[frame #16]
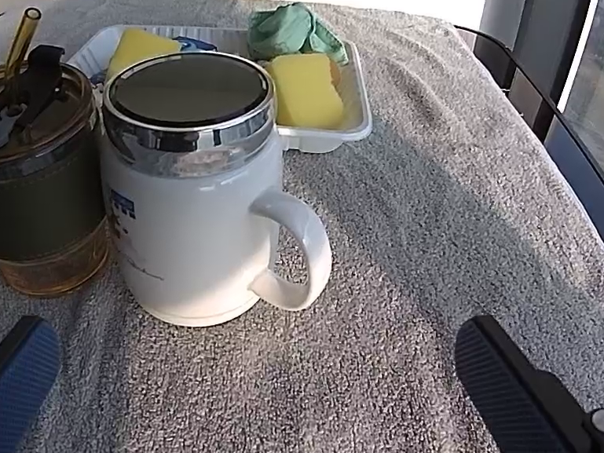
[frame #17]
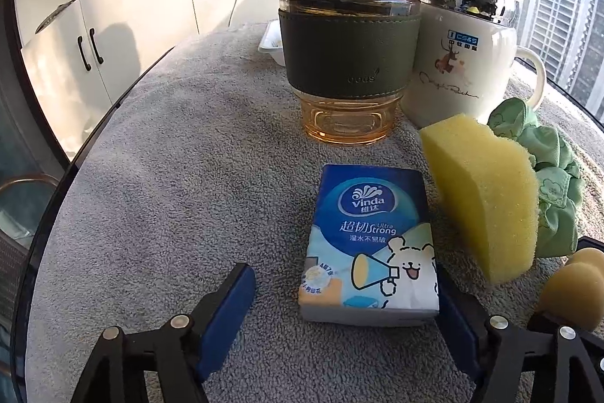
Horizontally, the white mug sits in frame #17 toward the right.
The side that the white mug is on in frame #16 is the left.
